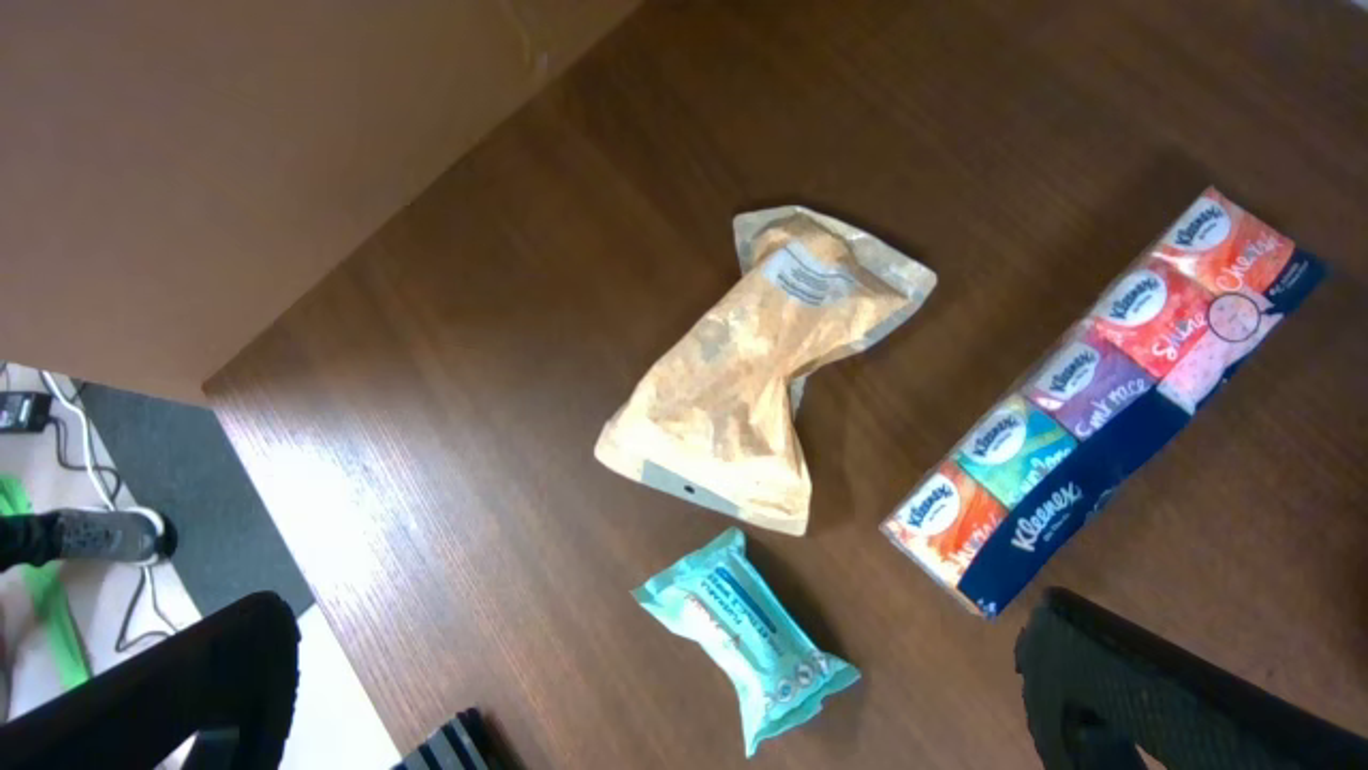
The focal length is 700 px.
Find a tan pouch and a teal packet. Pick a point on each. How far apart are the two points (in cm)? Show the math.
Tan pouch: pixel (695, 439), depth: about 44.8 cm
Teal packet: pixel (706, 597), depth: about 40.8 cm
Offset across the image: about 9.0 cm
Depth offset = 44.8 - 40.8 = 4.0 cm
Straight-line distance = sqrt(offset across the image^2 + depth offset^2) = sqrt(9.0^2 + 4.0^2) = 9.8 cm
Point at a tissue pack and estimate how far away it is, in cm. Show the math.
Position in the image: (1118, 386)
Edges: (931, 575), (1270, 230)
Apparent size = sqrt((1270 - 931)^2 + (575 - 230)^2) = 484 px
Actual size: about 26.2 cm
Depth = focal length * actual size / apparent size = 700 * 26.2 / 484 = 37.9 cm
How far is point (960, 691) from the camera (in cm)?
40.2
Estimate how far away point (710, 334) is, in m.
0.46
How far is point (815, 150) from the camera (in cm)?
50.5
